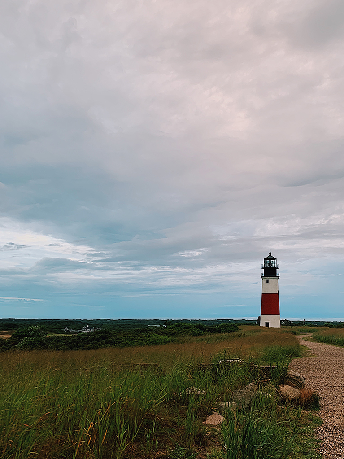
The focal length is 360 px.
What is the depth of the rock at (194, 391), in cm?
654.7
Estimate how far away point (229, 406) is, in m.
5.957
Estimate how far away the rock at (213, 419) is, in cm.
594.9
